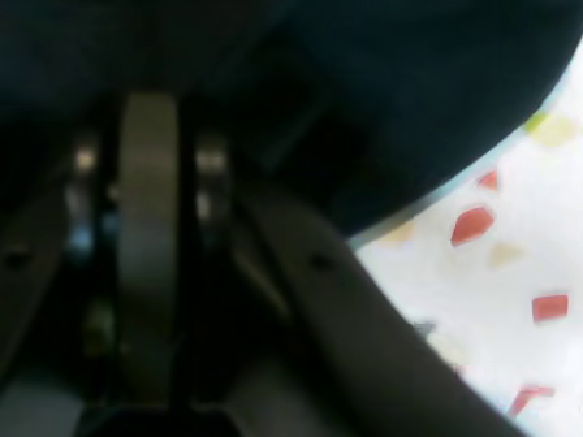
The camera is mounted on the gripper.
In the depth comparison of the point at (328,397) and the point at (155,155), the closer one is the point at (328,397).
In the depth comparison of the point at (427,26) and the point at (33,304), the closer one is the point at (33,304).
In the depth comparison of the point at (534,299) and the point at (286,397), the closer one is the point at (286,397).
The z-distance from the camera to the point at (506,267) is 0.19 metres.
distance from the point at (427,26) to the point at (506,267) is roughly 0.07 metres
